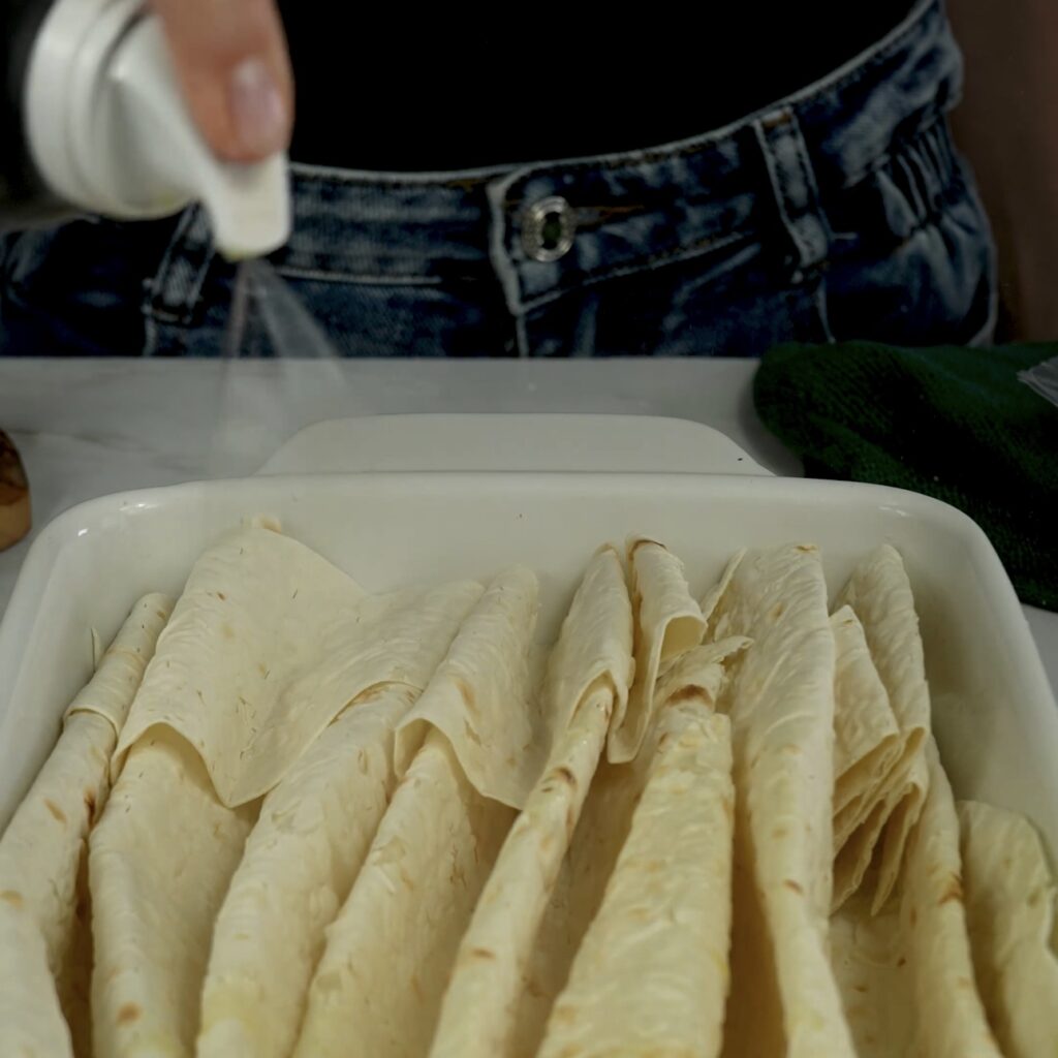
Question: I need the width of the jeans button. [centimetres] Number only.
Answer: 1.7

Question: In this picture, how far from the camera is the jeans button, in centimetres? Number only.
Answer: 62.1

